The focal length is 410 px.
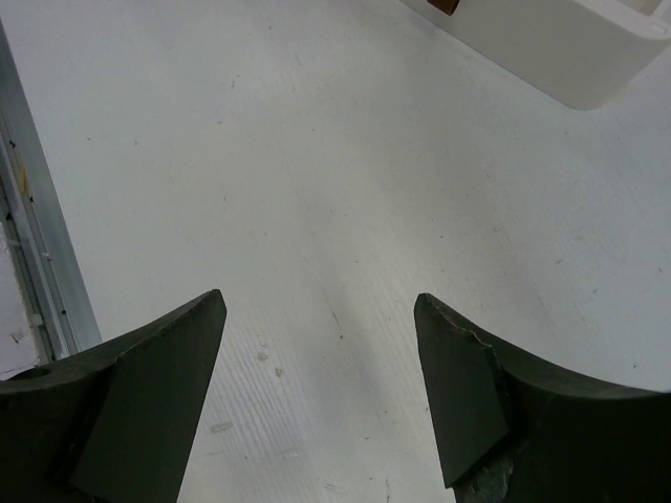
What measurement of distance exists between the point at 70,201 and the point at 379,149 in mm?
233

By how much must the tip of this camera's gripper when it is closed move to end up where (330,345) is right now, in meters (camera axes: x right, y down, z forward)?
(0.003, 0.042, 0.127)

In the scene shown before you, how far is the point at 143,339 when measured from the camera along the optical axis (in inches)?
3.83

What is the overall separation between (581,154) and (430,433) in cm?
22.4

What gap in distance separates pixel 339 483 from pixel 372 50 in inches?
12.28

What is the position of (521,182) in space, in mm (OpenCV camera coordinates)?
(133, -54, 293)

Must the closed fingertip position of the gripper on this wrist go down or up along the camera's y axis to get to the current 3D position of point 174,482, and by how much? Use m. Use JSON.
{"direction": "down", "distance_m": 0.043}

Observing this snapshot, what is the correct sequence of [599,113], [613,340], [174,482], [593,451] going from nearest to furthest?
[593,451] → [174,482] → [613,340] → [599,113]

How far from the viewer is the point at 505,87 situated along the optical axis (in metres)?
0.308

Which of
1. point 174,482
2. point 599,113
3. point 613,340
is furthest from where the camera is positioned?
point 599,113

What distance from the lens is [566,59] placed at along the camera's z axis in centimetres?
27.1

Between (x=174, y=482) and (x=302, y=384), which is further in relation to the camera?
(x=302, y=384)

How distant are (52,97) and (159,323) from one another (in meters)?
0.310

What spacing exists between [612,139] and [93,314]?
395mm

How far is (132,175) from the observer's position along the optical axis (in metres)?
0.306

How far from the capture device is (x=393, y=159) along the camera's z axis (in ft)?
0.985

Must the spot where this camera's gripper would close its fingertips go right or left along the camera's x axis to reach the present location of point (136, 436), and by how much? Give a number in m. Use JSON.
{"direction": "left", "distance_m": 0.036}

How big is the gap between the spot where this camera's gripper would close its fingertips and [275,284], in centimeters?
14.1

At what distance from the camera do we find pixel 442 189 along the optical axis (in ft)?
0.966

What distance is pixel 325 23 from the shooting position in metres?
0.324

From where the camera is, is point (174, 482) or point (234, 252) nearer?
point (174, 482)

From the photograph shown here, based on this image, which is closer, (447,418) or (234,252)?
(447,418)

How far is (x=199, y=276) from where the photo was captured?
289 millimetres

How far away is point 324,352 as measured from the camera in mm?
276

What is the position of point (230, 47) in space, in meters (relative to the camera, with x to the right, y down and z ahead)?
(-0.084, -0.167, 0.323)

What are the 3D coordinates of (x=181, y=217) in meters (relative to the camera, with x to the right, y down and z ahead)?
(-0.112, -0.029, 0.298)

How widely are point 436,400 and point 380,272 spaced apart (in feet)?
0.545
